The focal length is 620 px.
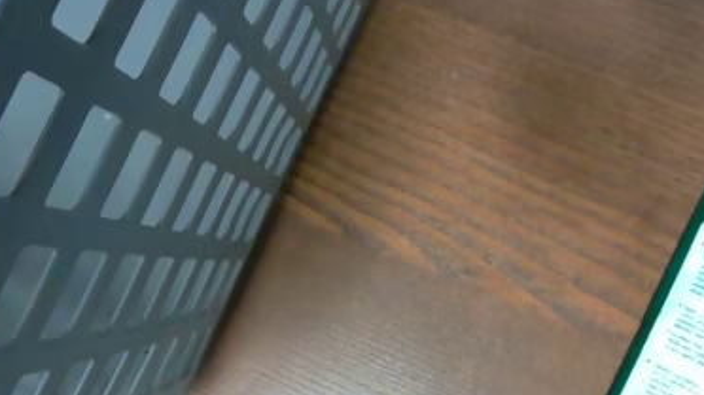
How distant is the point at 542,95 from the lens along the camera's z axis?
34.4 centimetres

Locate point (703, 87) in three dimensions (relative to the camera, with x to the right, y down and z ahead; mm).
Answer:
(195, -61, 328)

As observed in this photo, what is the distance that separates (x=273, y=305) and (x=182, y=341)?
3.26 inches

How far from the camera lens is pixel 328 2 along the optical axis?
0.27 m

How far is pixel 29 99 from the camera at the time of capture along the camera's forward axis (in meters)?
0.13

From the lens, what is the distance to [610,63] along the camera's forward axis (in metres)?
0.34

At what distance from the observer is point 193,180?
214 mm

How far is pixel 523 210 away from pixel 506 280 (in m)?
0.04

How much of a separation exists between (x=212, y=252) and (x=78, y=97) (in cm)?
13.3

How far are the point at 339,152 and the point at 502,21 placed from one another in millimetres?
121

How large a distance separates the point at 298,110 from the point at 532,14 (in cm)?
15.6

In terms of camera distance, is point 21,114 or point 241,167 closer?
point 21,114

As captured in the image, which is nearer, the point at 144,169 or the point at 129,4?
the point at 129,4

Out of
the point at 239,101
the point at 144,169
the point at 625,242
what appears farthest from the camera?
the point at 625,242

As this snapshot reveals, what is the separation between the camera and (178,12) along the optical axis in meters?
0.16

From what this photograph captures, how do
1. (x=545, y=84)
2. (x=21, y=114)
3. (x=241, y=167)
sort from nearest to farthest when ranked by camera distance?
(x=21, y=114)
(x=241, y=167)
(x=545, y=84)

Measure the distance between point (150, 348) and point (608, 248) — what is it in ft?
0.77

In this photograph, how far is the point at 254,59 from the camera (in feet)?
0.72

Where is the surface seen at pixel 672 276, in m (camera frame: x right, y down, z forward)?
(0.171, 0.042, 0.311)

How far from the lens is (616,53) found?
0.34 m

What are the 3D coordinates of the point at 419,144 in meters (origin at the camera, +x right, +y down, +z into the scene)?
(0.039, -0.030, 0.353)

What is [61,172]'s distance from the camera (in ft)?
0.48

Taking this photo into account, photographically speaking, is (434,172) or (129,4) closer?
(129,4)
